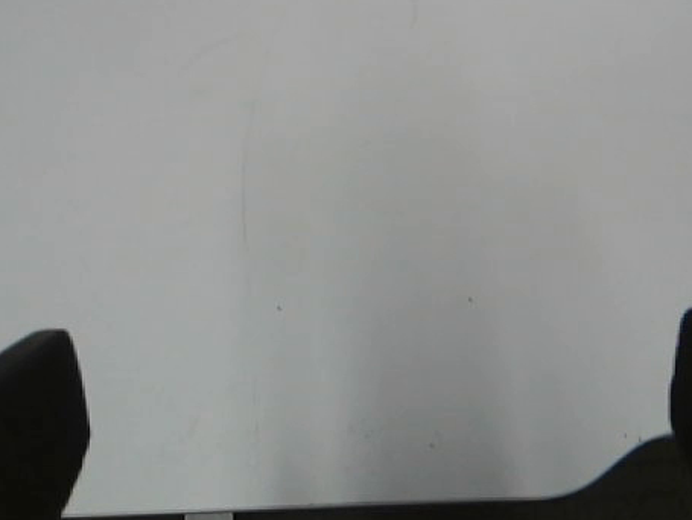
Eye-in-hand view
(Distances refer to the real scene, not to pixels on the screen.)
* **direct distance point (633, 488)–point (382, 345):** 121 mm
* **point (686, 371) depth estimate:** 117 mm
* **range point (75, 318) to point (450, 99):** 212 mm
